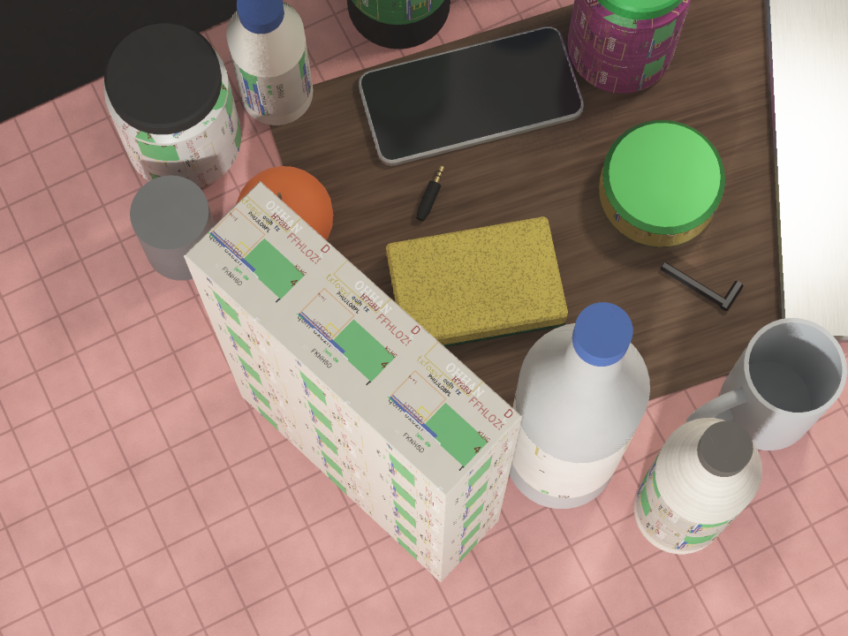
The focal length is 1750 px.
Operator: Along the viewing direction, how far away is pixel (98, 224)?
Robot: 1.24 m
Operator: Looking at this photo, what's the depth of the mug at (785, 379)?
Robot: 1.20 m
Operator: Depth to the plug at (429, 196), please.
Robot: 1.23 m
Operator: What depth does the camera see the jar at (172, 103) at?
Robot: 1.14 m
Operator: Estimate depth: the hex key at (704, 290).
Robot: 1.22 m
